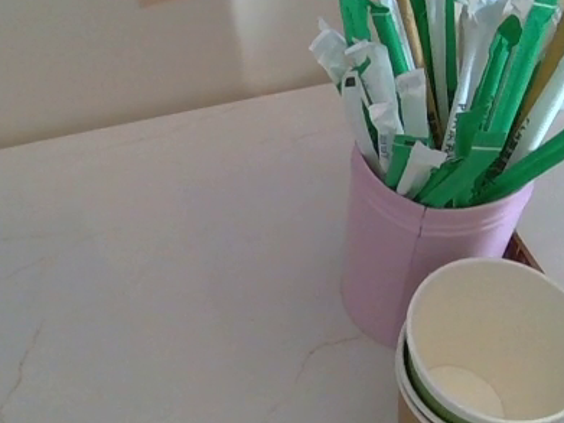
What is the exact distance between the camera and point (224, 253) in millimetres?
467

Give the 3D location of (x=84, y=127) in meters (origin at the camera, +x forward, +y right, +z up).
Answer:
(0.583, -0.203, 0.086)

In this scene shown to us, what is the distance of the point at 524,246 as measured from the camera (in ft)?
1.283

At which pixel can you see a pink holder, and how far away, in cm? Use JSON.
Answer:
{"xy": [420, 251], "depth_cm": 31.7}

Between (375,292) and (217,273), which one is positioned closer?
(375,292)

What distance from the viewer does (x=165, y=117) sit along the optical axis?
58.2 cm

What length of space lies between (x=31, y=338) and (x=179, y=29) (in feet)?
0.994

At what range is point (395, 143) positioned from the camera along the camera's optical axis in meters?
0.245

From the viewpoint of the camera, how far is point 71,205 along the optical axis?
0.509 metres

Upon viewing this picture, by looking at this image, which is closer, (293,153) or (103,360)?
(103,360)

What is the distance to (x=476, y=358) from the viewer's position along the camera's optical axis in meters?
0.344

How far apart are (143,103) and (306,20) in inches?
7.15

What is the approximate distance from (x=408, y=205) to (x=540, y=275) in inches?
2.90

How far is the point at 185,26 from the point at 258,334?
0.295m

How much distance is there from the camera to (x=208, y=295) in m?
0.442

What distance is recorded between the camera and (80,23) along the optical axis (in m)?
0.504

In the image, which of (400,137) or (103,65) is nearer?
(400,137)

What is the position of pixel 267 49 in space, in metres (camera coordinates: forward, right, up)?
(0.572, -0.015, 0.160)
